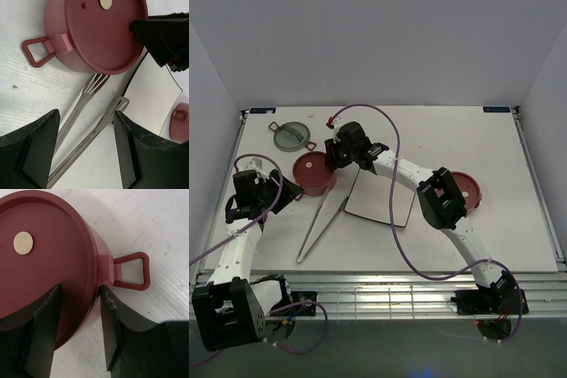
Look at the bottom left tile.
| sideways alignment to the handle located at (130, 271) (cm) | right 5.1 |
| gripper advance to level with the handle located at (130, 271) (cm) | 4.1 |
